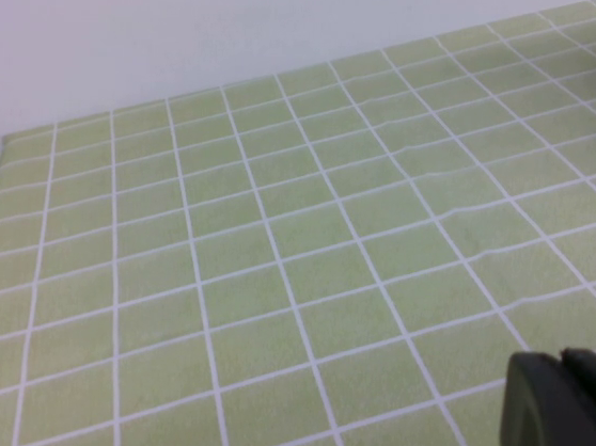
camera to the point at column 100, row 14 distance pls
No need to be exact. approx. 0.58 meters
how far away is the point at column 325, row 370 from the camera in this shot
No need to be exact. approx. 0.33 meters
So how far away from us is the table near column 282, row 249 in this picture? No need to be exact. approx. 0.42 meters
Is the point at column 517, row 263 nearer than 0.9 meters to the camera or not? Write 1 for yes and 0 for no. 1
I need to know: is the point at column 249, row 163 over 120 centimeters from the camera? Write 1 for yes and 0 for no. 0
